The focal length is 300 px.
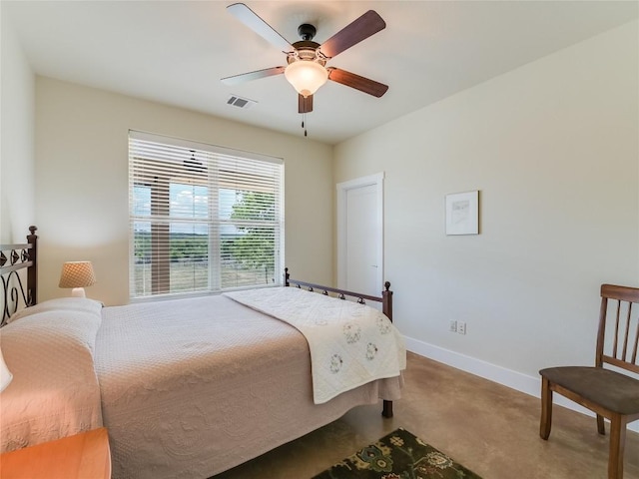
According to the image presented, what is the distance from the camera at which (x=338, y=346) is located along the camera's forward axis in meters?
1.80

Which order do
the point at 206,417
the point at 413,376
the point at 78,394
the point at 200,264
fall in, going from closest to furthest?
the point at 78,394, the point at 206,417, the point at 413,376, the point at 200,264

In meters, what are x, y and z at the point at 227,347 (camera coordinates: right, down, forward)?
(-0.47, 0.55, 1.53)

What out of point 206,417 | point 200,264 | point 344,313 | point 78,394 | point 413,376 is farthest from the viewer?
point 200,264

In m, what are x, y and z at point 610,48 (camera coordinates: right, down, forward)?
(2.07, -1.36, 2.14)

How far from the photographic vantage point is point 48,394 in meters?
1.03

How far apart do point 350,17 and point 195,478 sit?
274cm

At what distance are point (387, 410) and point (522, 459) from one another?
2.67 ft

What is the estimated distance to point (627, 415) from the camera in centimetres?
150

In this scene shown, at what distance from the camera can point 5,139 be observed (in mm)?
1918

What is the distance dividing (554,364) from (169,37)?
153 inches

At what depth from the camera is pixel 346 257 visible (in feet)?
14.7

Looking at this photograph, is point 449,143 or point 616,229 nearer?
point 616,229

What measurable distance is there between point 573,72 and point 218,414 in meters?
3.34

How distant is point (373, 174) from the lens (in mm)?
3990

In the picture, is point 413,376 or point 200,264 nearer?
point 413,376

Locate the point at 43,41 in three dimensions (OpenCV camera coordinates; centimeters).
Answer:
(-204, -147, 223)

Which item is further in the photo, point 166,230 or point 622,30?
point 166,230

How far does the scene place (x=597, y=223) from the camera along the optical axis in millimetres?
2215

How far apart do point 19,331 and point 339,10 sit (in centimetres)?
237

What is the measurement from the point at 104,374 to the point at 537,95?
136 inches

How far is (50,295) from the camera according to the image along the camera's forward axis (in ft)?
8.98

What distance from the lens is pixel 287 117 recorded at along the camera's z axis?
3.62 m
